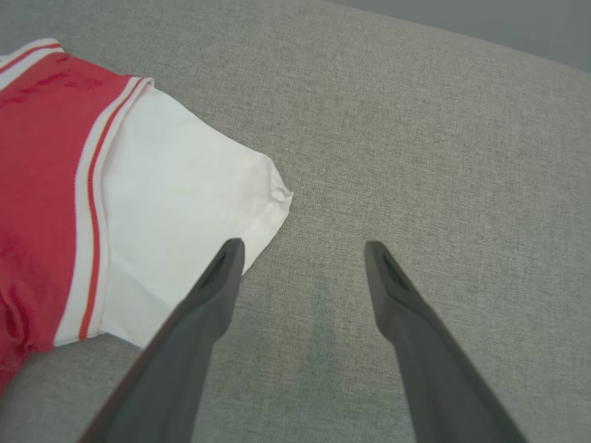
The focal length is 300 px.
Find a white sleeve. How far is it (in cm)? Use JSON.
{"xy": [196, 192], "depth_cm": 17.3}
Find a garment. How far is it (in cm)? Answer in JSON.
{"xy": [29, 275], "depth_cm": 15.5}
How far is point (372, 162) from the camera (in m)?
0.199
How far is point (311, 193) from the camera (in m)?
0.188
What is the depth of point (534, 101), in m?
0.235
